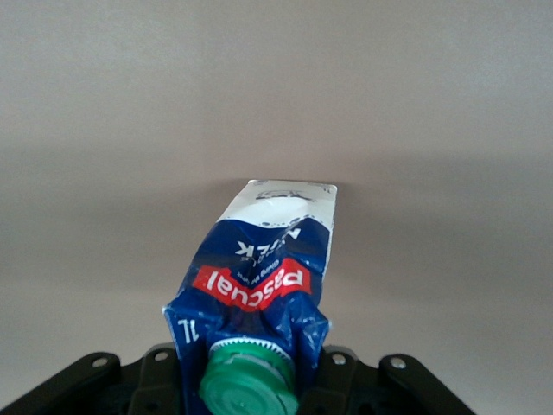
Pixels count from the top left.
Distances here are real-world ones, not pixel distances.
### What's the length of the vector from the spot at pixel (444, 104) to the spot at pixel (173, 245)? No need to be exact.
288 millimetres

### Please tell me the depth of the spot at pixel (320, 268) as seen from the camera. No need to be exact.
132 millimetres

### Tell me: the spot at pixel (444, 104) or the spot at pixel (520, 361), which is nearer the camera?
the spot at pixel (444, 104)

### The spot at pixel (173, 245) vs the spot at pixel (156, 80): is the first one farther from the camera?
yep

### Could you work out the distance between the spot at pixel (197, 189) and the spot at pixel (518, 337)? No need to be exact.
373 millimetres

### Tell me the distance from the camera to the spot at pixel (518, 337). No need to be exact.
357 millimetres

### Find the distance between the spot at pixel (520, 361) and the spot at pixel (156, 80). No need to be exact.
475 millimetres

